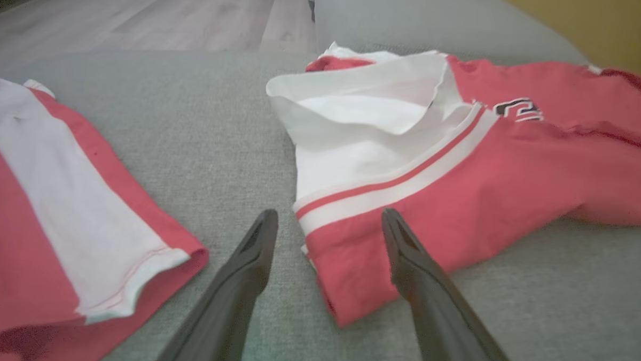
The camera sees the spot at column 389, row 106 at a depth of 16.3 cm.
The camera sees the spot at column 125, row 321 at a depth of 9.7 cm.
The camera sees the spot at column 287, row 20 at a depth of 152.4 cm.
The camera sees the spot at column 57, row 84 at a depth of 23.2 cm.
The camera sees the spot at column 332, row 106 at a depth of 16.1 cm.
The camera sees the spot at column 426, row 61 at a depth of 17.2 cm.
